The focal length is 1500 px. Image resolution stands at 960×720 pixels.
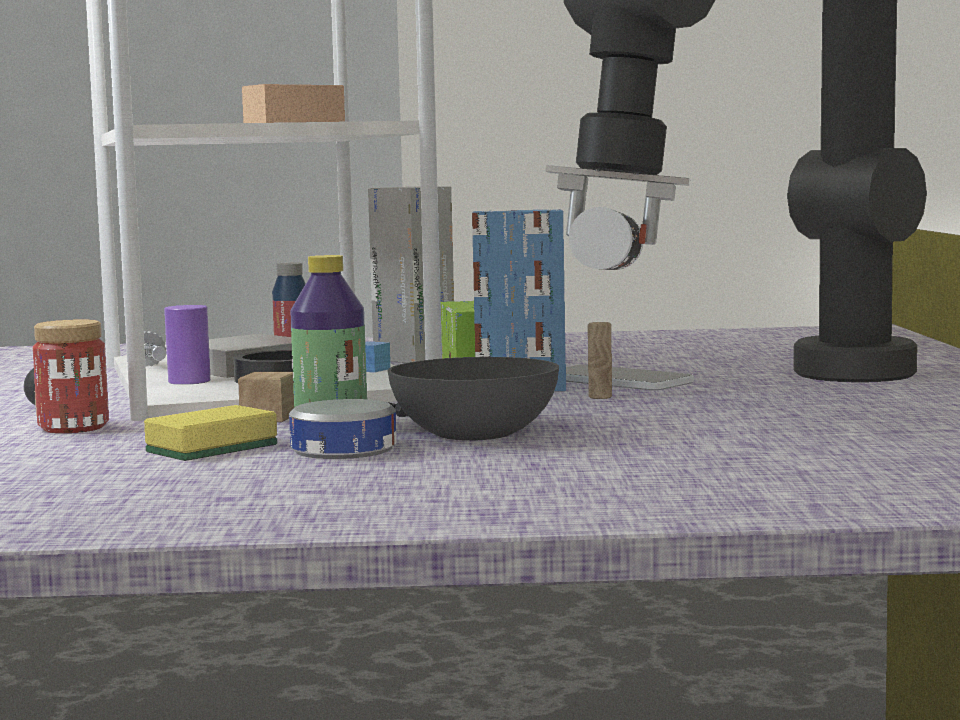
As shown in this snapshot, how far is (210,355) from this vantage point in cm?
156.6

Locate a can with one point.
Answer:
(342, 428)

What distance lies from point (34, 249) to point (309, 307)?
429.3 cm

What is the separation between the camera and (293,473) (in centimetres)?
112.1

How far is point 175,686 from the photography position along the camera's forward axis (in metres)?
2.44

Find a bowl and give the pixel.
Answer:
(474, 399)

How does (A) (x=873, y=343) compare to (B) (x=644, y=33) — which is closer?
(B) (x=644, y=33)

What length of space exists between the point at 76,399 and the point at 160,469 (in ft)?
0.65

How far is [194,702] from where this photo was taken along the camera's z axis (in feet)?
7.75

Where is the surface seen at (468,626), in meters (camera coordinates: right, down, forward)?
(-0.021, 0.481, 2.714)

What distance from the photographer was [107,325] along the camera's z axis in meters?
1.74

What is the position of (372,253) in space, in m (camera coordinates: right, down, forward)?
(-0.124, -0.123, 1.740)

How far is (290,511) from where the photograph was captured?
1.00 m

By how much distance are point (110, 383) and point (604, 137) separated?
2.099ft

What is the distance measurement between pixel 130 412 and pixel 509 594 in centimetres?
163.1

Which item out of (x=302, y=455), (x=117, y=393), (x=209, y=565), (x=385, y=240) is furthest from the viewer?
(x=385, y=240)

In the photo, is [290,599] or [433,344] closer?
[433,344]

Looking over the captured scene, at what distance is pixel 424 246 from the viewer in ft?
4.71

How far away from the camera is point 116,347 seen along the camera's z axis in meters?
1.74
